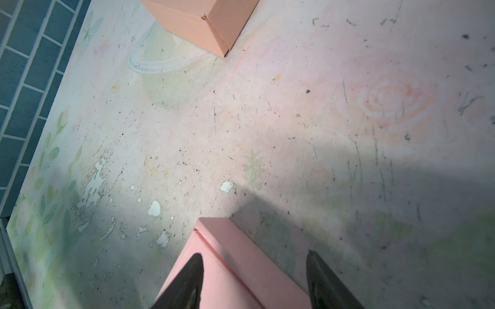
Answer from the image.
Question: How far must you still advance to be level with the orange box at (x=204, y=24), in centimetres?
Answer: Close to 14 centimetres.

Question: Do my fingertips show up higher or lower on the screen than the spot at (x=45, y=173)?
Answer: In the image, the fingertips appear lower than the spot at (x=45, y=173).

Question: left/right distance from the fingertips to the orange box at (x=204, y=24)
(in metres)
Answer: 0.04 metres left.

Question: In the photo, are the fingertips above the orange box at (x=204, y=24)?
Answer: No.

